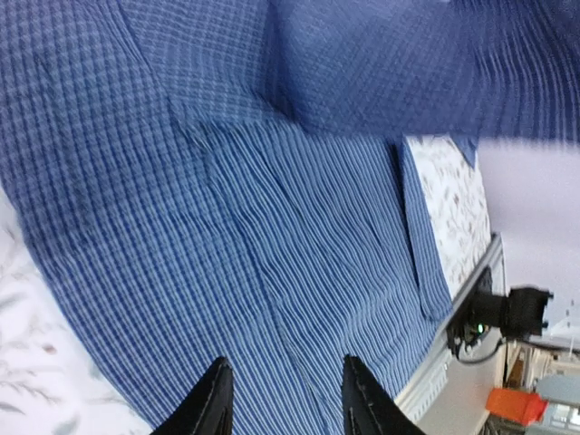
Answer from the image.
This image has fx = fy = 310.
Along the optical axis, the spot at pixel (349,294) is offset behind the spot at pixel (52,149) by 6 inches.
